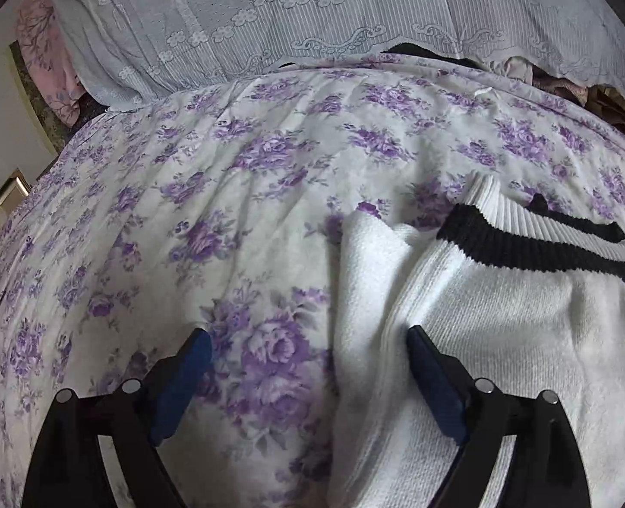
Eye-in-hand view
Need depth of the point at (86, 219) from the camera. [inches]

Roughly 8.6 in.

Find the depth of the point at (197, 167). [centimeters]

Roughly 22.1 cm.

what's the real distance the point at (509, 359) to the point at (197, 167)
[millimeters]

Roughly 265 mm.

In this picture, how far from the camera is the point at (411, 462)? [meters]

Roughly 0.066 m.

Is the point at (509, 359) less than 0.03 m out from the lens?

No.

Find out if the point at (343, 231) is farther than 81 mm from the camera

Yes.

